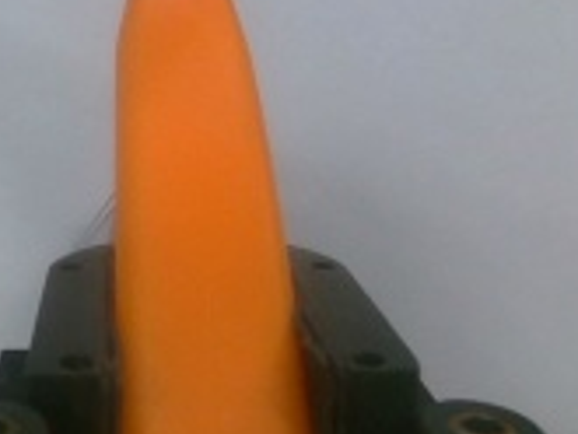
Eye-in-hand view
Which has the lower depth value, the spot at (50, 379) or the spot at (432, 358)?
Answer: the spot at (50, 379)
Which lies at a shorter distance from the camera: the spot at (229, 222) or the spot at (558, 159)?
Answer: the spot at (229, 222)
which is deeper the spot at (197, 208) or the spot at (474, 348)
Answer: the spot at (474, 348)
